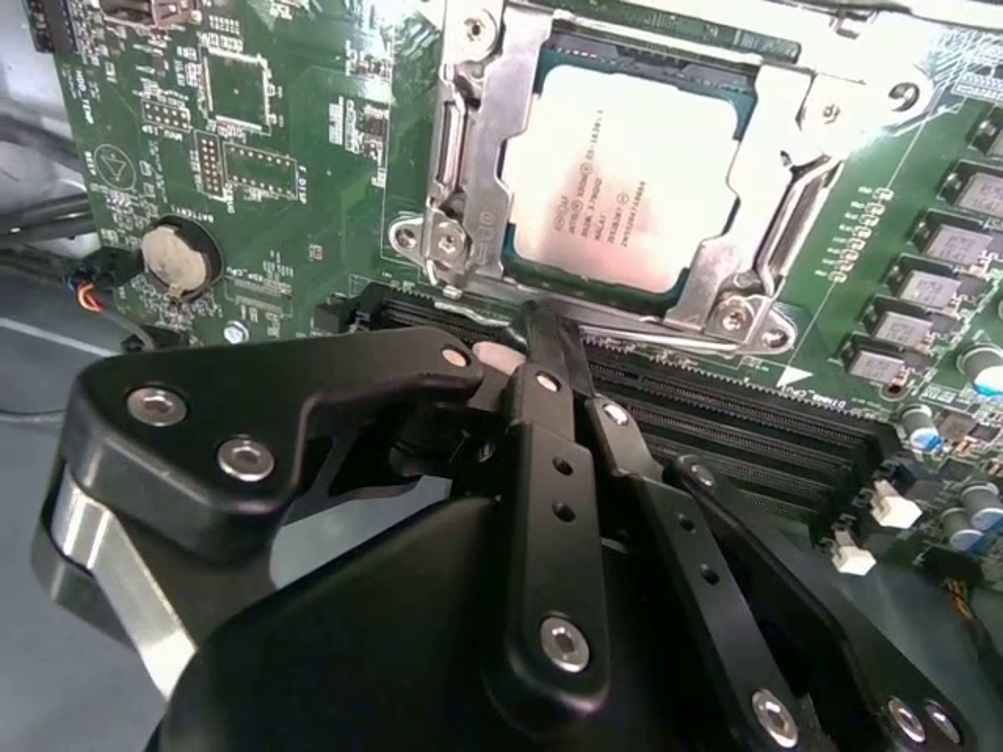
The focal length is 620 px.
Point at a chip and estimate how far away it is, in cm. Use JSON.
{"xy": [615, 173], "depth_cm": 13.1}
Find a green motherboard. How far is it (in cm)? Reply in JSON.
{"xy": [262, 121], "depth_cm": 15.1}
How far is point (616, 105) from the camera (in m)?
0.123
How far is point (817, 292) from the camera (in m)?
0.143
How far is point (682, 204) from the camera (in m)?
0.132
